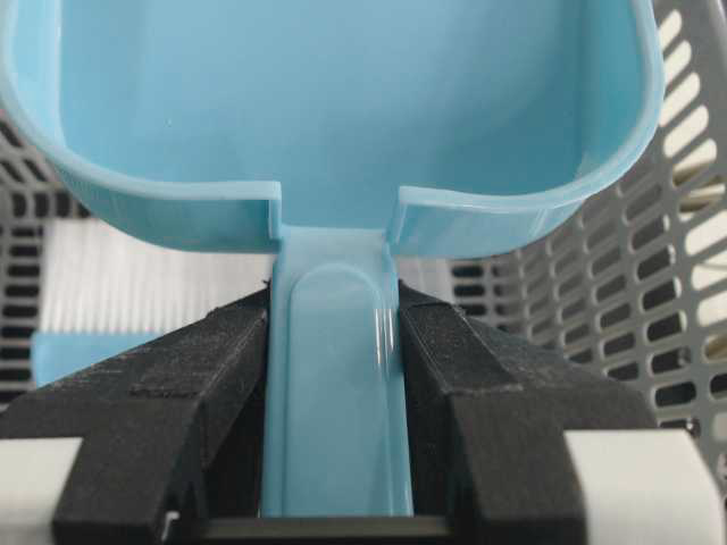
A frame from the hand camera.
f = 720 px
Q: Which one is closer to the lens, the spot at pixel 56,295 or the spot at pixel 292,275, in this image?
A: the spot at pixel 292,275
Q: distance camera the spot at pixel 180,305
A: 41.7 centimeters
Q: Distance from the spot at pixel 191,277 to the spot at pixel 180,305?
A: 1.9 centimeters
